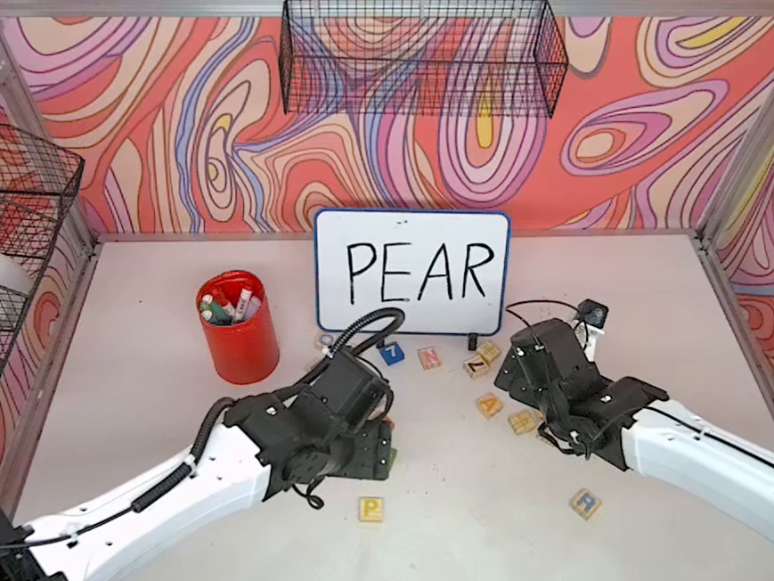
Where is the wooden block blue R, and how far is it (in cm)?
(585, 503), 89.4 cm
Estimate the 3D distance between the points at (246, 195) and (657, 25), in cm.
72.5
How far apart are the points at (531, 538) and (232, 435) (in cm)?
51.7
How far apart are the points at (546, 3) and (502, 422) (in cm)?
59.8
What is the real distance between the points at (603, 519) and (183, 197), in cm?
87.8
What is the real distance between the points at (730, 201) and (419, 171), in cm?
57.5
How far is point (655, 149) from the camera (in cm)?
113.9
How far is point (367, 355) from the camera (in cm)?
72.2
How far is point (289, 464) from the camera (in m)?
0.559
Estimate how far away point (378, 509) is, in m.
0.887
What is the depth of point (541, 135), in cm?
111.5
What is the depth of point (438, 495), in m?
0.912
